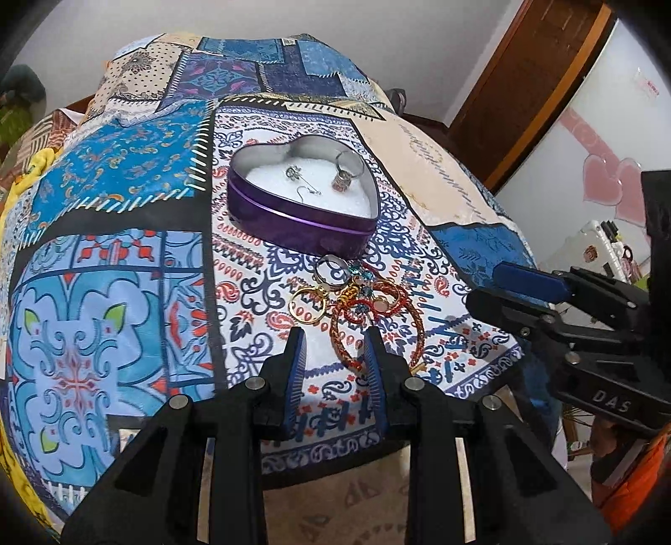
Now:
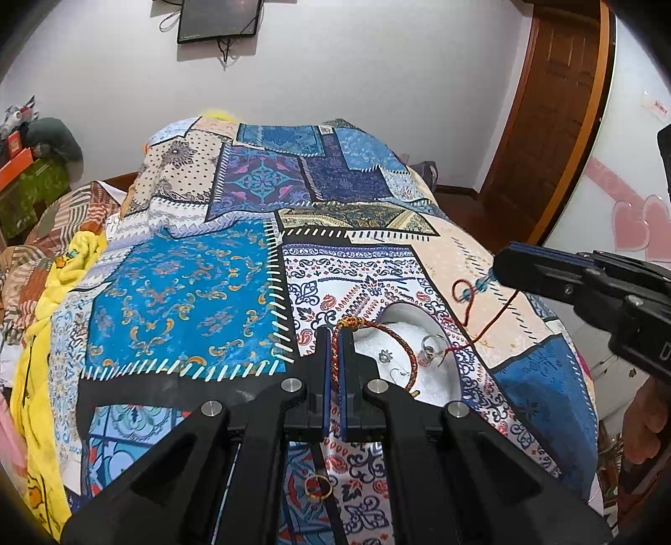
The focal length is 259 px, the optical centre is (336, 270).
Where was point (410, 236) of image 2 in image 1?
[352, 113]
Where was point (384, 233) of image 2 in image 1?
[324, 107]
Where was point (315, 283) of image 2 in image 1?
[241, 132]
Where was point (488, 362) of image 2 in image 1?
[425, 220]
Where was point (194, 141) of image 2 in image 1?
[155, 51]
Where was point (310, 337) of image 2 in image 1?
[226, 172]
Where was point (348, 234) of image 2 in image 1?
[286, 103]
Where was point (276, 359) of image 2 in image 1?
[186, 187]
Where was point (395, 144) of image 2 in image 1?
[362, 65]
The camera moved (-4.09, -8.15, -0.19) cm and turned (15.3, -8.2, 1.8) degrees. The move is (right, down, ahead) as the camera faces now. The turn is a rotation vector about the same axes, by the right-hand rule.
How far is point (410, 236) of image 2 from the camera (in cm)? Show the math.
Match in image 1: (352, 113)
Lens distortion: too large to triangulate
Depth by eye ≈ 35.7 cm
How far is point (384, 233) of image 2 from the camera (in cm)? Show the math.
Match in image 1: (324, 107)
Lens distortion: too large to triangulate
Depth by eye ≈ 34.3 cm
